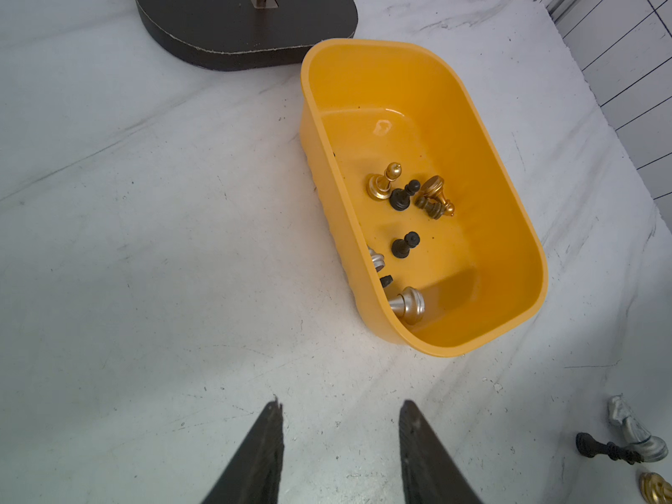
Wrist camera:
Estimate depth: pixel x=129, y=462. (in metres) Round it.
I'd say 0.16 metres.
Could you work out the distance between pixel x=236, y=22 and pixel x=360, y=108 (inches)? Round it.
Somewhere around 5 inches.
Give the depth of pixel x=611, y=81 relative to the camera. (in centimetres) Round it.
Around 53 centimetres.
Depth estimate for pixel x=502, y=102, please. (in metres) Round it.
It's 0.40 metres away.
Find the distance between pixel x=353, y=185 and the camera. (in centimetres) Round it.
26 centimetres.
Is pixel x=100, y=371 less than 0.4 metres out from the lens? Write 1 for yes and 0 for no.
1
